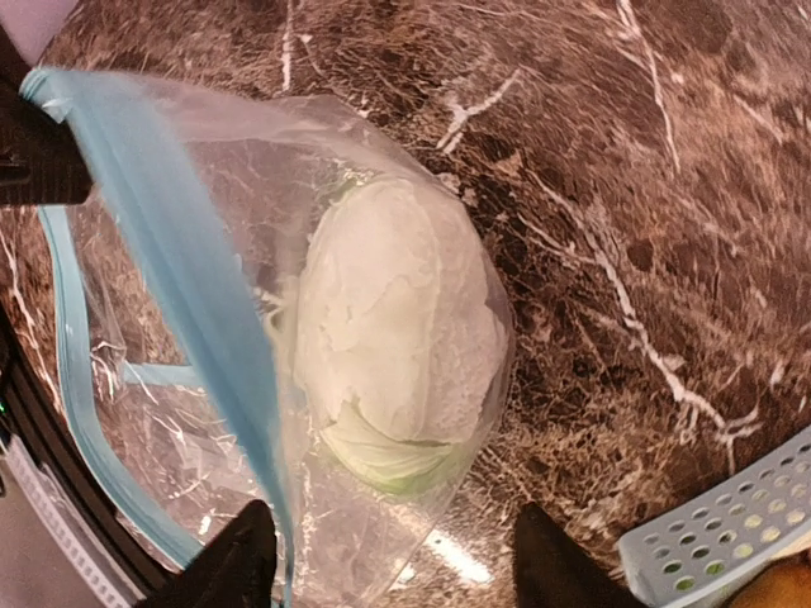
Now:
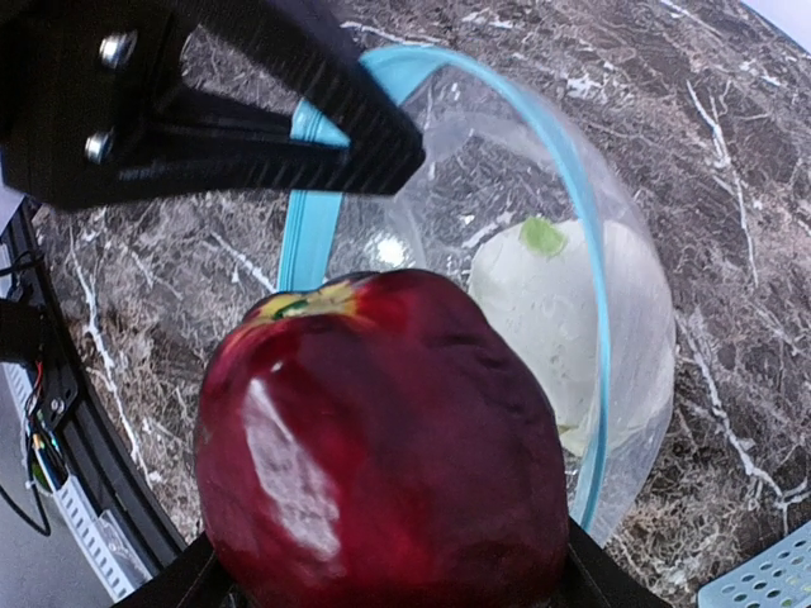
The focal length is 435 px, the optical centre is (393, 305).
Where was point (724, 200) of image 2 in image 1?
[631, 74]
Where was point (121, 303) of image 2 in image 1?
[34, 262]
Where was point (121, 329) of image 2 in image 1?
[36, 288]
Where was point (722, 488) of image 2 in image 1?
[644, 416]
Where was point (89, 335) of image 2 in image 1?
[14, 298]
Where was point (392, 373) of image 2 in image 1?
moved
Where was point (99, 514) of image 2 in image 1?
[39, 469]
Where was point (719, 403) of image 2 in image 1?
[632, 312]
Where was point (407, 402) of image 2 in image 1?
moved
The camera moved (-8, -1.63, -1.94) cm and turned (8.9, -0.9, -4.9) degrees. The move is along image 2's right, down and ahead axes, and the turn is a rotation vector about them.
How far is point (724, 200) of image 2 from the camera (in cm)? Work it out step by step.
In image 1: (631, 74)
Lens distortion: too large to triangulate
Depth by eye ~ 23.9 cm
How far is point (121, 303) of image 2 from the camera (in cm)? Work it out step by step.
In image 1: (34, 262)
Lens distortion: too large to triangulate
Depth by eye ~ 33.0 cm
